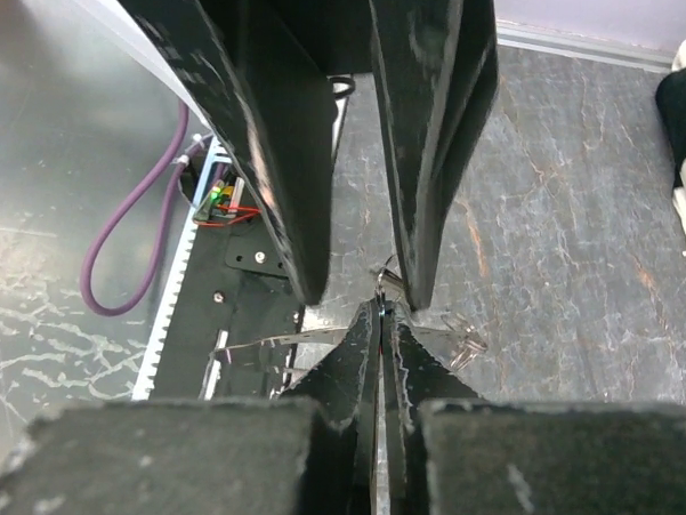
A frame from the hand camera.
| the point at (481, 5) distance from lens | 121 mm |
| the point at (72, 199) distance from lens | 505 mm |
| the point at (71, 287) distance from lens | 476 mm |
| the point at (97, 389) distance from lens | 446 mm |
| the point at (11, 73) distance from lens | 554 mm |
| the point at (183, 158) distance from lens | 511 mm |
